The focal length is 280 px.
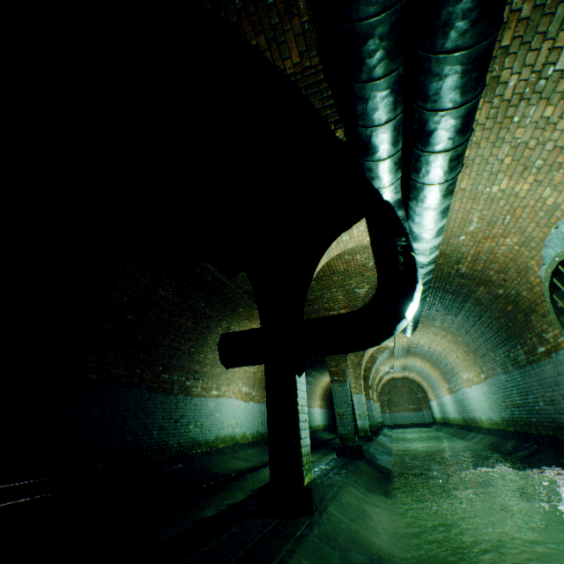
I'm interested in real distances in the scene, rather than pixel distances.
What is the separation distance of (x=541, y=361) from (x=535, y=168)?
4893 millimetres

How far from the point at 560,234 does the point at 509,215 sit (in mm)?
824

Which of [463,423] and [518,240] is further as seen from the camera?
[463,423]

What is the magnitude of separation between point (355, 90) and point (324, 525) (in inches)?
170

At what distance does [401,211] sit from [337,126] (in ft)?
5.42

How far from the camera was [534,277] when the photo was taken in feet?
18.5

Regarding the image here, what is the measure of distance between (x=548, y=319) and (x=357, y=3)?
6800 millimetres

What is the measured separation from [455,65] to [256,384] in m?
13.6

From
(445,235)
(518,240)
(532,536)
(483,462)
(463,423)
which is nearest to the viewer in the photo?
(532,536)

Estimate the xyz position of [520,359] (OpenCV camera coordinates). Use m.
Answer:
(6.31, 2.04, 7.47)

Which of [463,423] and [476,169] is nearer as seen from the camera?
[476,169]

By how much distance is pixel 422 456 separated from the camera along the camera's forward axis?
32.7ft

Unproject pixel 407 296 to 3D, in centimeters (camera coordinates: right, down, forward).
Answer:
(178, 21, 400)

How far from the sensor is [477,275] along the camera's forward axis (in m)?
7.02

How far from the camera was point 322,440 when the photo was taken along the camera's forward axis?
1939 centimetres

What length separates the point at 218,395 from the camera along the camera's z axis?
1064cm

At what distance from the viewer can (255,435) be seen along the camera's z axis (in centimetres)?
1284

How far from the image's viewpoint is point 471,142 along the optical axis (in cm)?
405

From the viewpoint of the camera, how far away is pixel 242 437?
464 inches

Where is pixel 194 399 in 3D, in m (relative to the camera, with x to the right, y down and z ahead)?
(-2.90, 3.89, 9.31)

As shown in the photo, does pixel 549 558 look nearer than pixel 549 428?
Yes

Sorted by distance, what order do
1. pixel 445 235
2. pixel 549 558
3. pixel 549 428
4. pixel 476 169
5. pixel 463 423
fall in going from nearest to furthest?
pixel 549 558
pixel 476 169
pixel 445 235
pixel 549 428
pixel 463 423

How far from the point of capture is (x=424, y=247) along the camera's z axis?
4.80m
